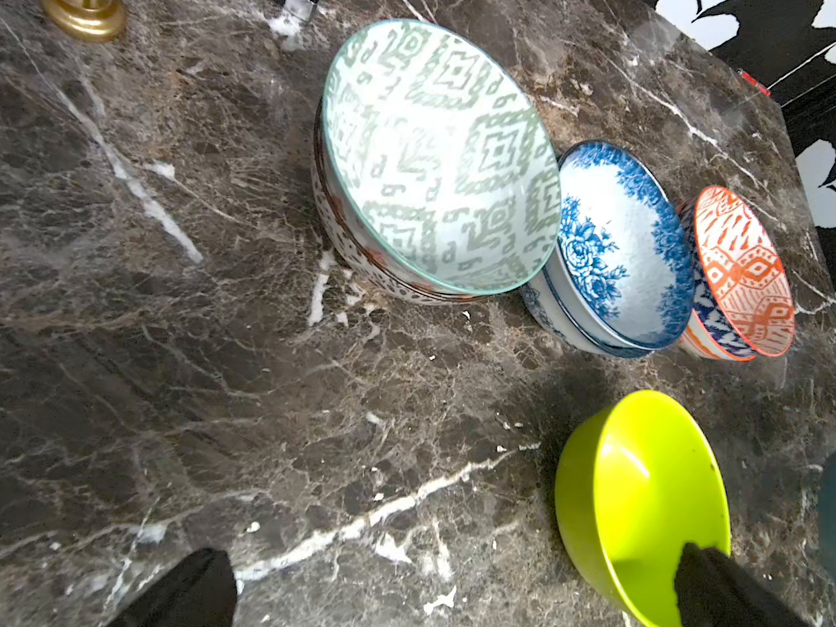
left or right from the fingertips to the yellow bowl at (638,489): Right
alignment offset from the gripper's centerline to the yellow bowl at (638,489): 11 cm to the right, then 14 cm down
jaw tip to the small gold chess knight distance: 24 cm
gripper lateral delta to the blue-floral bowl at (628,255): 12 cm to the right
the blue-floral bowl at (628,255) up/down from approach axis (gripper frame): 2 cm down
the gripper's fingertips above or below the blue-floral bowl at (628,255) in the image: Below
